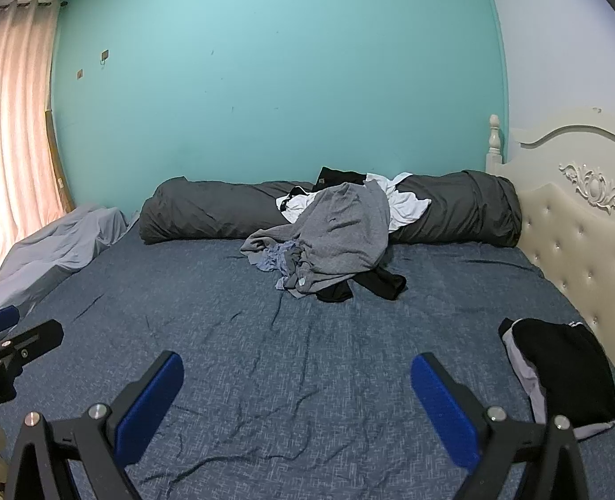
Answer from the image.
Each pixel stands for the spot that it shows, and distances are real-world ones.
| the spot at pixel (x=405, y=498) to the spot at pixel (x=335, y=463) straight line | 140 mm. |
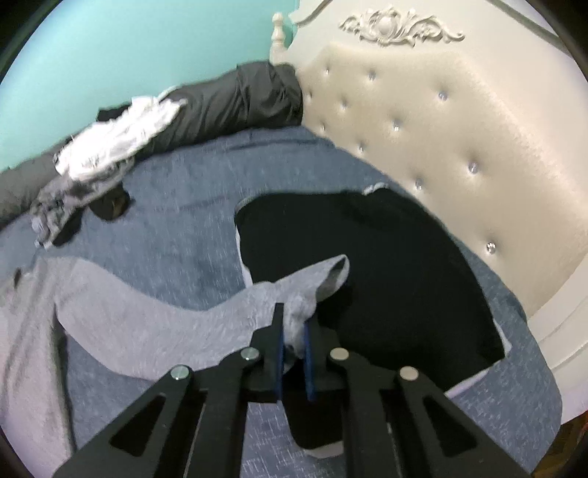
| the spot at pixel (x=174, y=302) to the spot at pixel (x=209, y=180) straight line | 340 mm. |
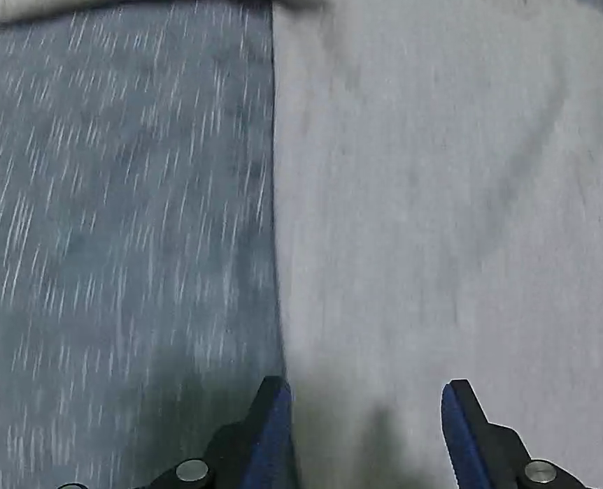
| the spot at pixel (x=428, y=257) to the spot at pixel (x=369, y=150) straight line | 70 mm. |
